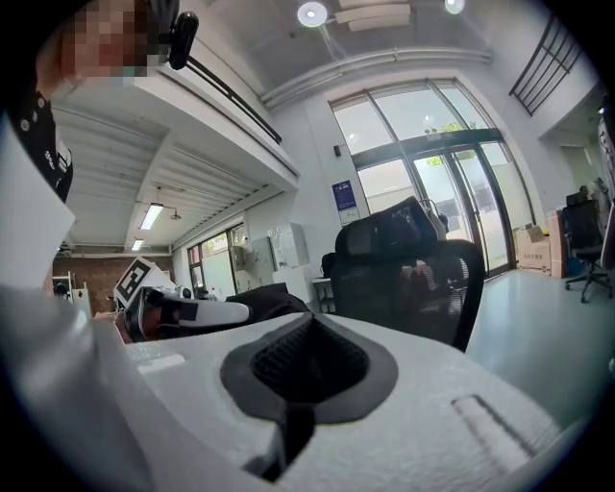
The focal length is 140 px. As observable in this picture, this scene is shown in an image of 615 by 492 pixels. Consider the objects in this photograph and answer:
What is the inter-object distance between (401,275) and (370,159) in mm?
2644

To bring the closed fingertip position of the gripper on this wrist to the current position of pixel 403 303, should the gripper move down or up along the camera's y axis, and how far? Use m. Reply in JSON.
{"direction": "down", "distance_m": 0.128}

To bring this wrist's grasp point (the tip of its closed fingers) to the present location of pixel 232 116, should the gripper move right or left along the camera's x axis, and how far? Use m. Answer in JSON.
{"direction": "left", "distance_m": 0.811}

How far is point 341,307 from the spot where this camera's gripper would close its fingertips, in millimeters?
513

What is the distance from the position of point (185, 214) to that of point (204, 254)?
160.5cm

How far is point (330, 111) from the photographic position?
2.402m

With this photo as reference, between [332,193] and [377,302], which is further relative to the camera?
[332,193]

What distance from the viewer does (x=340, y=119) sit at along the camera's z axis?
253.5cm

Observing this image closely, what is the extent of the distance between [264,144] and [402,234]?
2.016 metres

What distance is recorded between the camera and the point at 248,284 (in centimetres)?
233.3

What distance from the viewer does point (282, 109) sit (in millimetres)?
2812

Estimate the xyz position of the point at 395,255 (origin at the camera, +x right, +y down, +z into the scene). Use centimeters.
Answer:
(26.4, 4.2, 41.5)

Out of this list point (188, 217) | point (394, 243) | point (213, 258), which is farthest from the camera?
point (213, 258)

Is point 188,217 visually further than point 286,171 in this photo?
Yes

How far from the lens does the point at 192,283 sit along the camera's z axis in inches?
163.85

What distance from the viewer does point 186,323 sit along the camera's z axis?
0.347 feet

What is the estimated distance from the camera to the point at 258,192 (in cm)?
276.9

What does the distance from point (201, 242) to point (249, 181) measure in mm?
3144

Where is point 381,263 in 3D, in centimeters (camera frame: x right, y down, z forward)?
(23.6, 7.5, 45.7)

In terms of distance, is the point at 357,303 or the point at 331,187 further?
the point at 331,187

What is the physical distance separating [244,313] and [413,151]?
321.8 centimetres

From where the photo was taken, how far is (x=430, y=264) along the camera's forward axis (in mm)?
324

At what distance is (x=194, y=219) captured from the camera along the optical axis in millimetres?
3181

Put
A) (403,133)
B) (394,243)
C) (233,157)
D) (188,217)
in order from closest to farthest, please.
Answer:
(394,243), (233,157), (403,133), (188,217)

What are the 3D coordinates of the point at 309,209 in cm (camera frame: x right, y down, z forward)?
(-1.3, -53.3, 240.8)

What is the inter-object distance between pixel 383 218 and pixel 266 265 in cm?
203.0

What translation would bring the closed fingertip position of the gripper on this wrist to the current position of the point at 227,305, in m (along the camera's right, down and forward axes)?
(-0.077, 0.011, 0.022)
